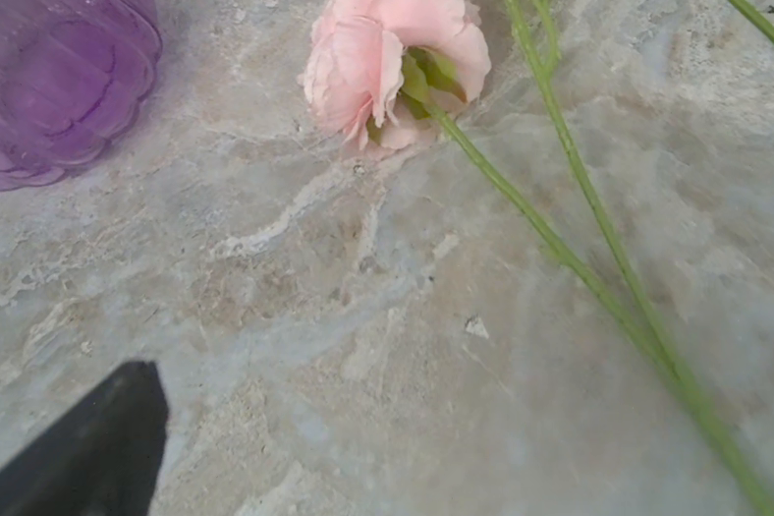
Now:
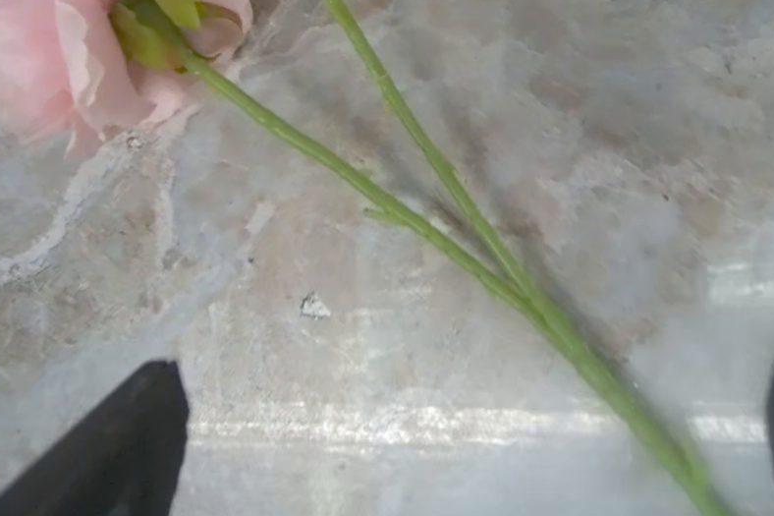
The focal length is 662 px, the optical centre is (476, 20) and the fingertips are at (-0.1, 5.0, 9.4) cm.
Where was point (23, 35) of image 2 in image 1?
[357, 47]
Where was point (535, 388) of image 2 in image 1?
[655, 436]
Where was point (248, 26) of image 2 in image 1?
[469, 101]
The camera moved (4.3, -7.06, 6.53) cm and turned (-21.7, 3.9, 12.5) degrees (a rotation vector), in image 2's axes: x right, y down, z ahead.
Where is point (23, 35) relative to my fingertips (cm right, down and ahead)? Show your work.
Same point in image 1: (357, 47)
Lens distortion: small
Corrected for the turn = (357, 47) rotated by (21.7, -3.9, -12.5) degrees = (283, -179)
Disparity in x = 283 - 23 = 260 px
Pixels from centre = 283 - 476 = -193 px
Depth = (focal length * move right - pixels from centre * move ahead) / disparity = (662 * 4.3 - (-193) * 6.53) / 260 = (2846.6 - (-1260.29)) / 260 = 4106.89 / 260 = 15.8 cm
Right of the camera = (x - centre x) * depth / focal length = (23 - 476) * 15.8 / 662 = -10.8 cm
Down from the camera = (y - centre y) * depth / focal length = (35 - 20) * 15.8 / 662 = 0.4 cm
From the fingertips = (right, down, depth) - fingertips = (-10.8, 0.4, 15.8) - (-0.1, 5.0, 9.4) = (-10.7, -4.6, 6.4) cm
Between the fingers? no
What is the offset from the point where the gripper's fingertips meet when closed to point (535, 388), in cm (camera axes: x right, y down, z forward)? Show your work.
Same point in image 1: (655, 436)
Lens distortion: small
Corrected for the turn = (655, 436) rotated by (21.7, -3.9, -12.5) degrees = (636, 105)
Disparity in y = 105 - 388 = -283 px
Pixels from centre = 105 - 20 = 85 px
Depth = (focal length * move down - pixels from centre * move ahead) / disparity = (662 * (-7.06) - 85 * 6.53) / (-283) = (-4673.72 - 555.05) / (-283) = -5228.77 / (-283) = 18.5 cm
Right of the camera: about 1.7 cm
Down from the camera: about 9.7 cm
From the fingertips = (right, down, depth) - fingertips = (1.7, 9.7, 18.5) - (-0.1, 5.0, 9.4) = (1.8, 4.7, 9.1) cm
Between the fingers? no
